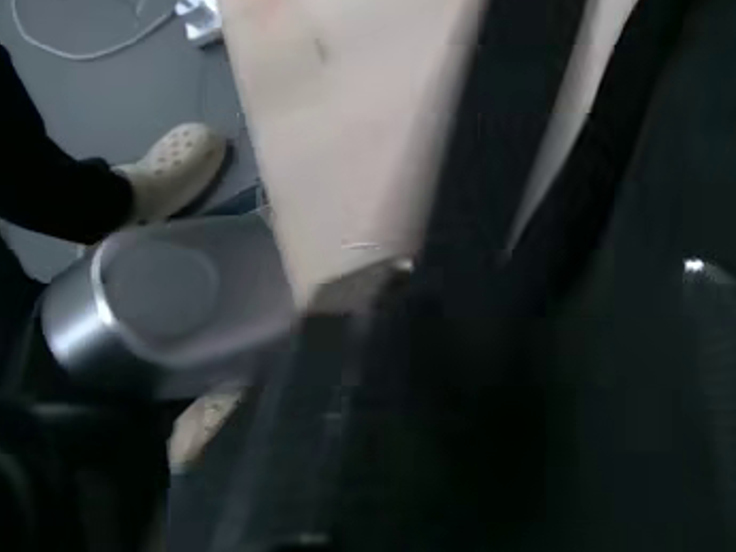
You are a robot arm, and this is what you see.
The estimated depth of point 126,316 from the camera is 43.2 centimetres.
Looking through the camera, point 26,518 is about 31.7 centimetres away.
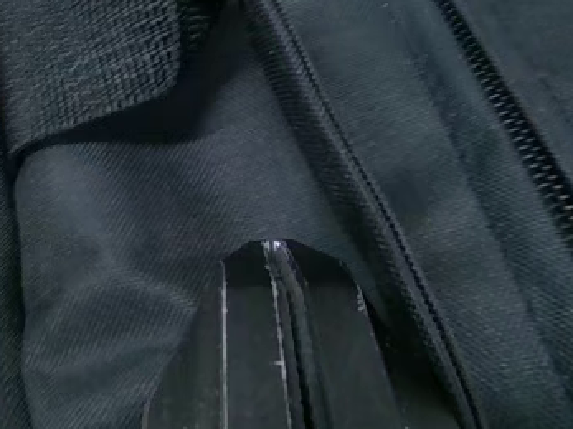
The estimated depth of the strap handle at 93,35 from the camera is 10.8 centimetres.
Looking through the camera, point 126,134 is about 10.7 centimetres away.
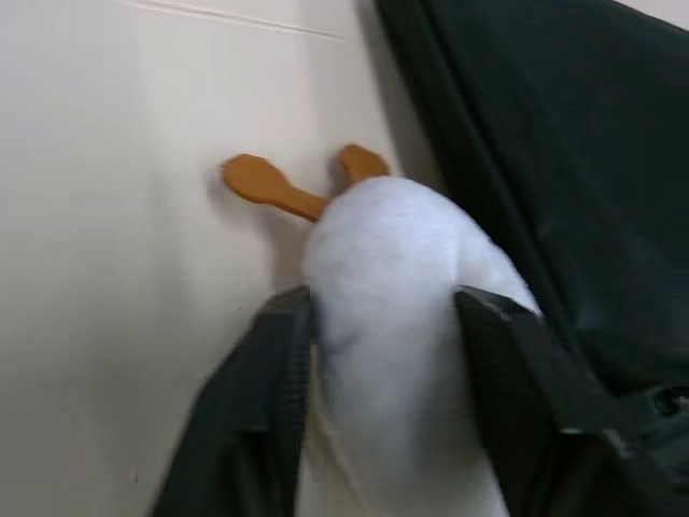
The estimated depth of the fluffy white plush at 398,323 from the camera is 8.8 centimetres.
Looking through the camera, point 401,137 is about 16.4 centimetres away.
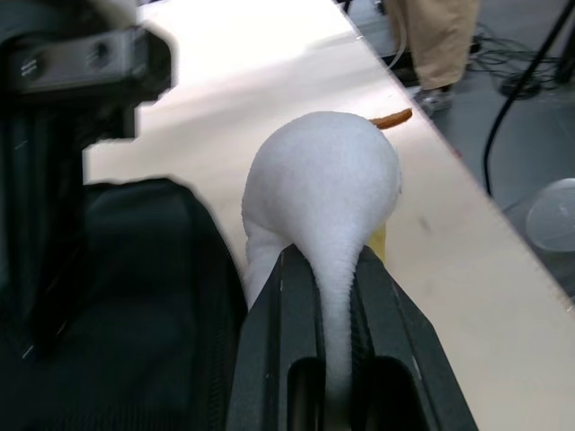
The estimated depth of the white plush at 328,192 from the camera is 7.7 centimetres.
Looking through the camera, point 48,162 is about 11.0 centimetres away.
